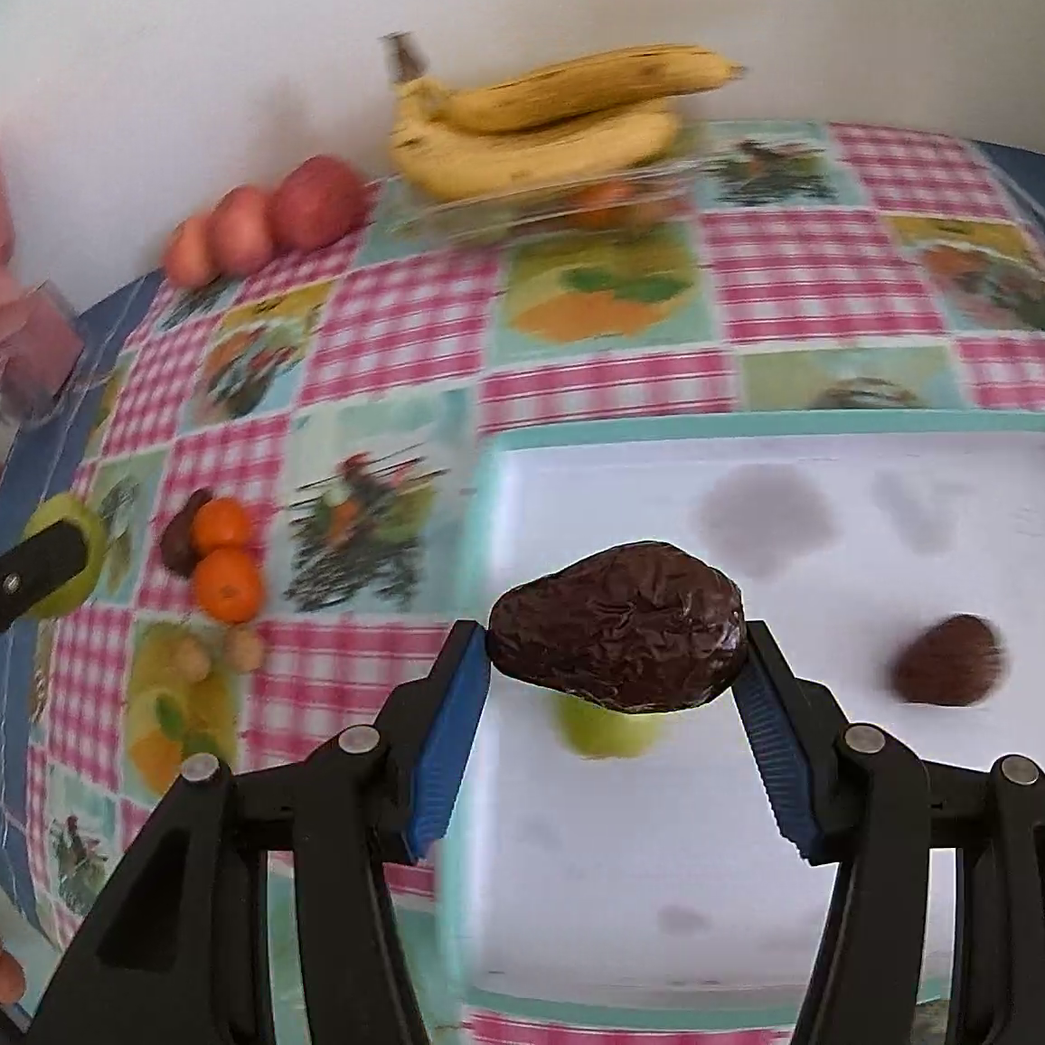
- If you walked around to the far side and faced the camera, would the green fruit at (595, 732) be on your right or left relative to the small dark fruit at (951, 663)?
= right
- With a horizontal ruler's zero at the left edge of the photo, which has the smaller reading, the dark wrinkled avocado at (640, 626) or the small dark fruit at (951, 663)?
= the dark wrinkled avocado
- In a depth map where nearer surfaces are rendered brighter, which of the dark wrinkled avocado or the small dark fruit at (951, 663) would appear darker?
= the small dark fruit
